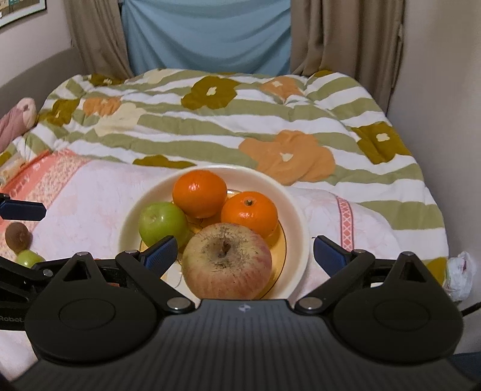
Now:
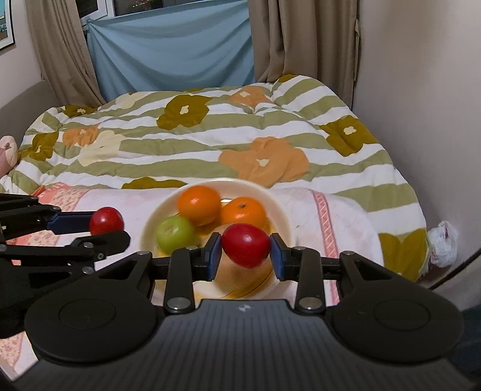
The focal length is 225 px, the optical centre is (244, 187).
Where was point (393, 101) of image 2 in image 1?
[429, 114]
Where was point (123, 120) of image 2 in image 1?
[147, 95]
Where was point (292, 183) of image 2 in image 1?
[315, 184]
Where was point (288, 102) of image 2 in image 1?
[322, 99]
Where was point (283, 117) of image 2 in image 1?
[315, 112]
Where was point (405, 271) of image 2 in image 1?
hidden
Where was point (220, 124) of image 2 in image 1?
[246, 110]
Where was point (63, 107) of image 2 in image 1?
[89, 76]
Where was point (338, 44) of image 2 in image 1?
[379, 47]
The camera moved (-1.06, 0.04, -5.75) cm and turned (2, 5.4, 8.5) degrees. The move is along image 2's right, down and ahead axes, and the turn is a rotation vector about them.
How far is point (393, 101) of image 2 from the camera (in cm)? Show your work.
Same point in image 1: (429, 114)
Lens distortion: too large to triangulate
Estimated depth ≈ 83.2 cm
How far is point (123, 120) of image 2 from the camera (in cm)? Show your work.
Same point in image 1: (147, 95)
Lens distortion: too large to triangulate
Estimated depth ≈ 97.3 cm
